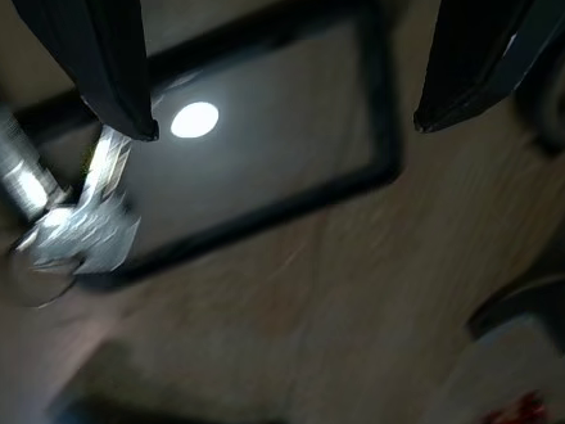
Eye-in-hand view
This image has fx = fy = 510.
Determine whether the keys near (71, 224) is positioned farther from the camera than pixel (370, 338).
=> Nope.
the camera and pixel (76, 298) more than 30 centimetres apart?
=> Nope.
